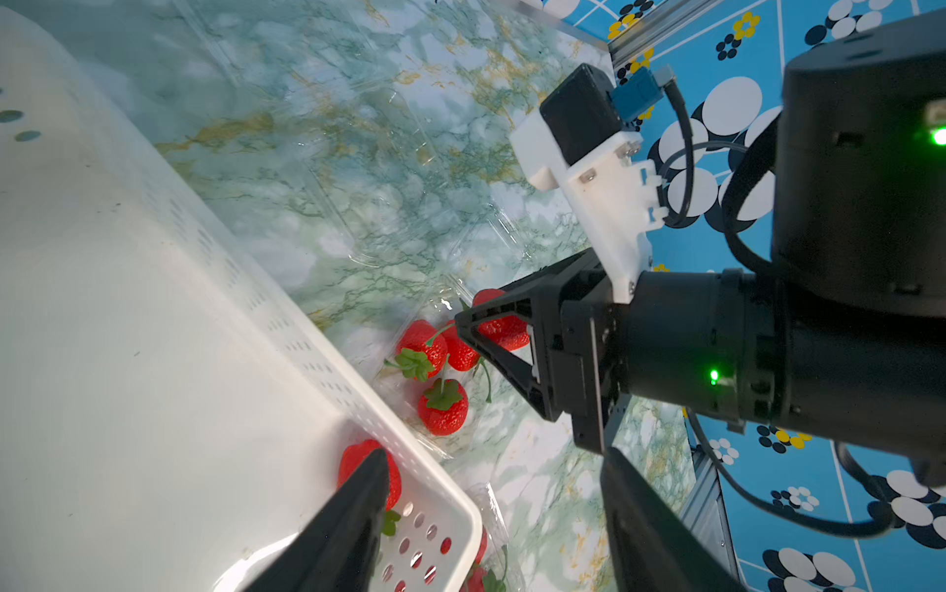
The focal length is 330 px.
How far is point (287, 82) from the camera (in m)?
0.236
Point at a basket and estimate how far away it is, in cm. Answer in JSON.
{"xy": [185, 405], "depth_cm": 18.3}
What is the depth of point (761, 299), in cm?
12.9
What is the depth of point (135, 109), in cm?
18.4
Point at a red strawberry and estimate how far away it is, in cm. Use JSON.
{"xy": [445, 403], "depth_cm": 26.2}
